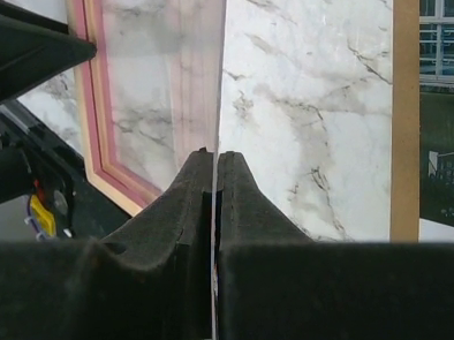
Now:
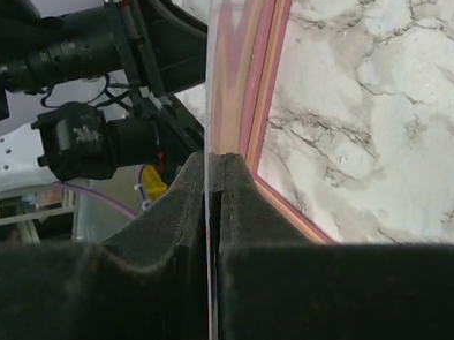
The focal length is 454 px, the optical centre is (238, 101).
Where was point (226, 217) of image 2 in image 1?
on the gripper
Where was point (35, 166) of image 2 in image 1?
out of view
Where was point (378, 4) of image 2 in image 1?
out of view
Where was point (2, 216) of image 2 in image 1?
out of view
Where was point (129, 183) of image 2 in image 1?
[18, 218]
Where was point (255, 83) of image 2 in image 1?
[92, 88]
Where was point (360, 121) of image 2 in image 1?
[193, 108]
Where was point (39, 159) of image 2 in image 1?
out of view
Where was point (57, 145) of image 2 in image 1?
out of view
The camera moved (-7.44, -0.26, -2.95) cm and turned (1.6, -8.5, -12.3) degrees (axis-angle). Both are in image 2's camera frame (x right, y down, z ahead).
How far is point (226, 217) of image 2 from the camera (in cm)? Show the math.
In image 1: it moves with the camera, so can't triangulate
Depth by eye ≈ 8.9 cm
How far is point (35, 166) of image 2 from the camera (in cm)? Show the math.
In image 1: out of view, so can't triangulate
Depth by eye ≈ 49.8 cm
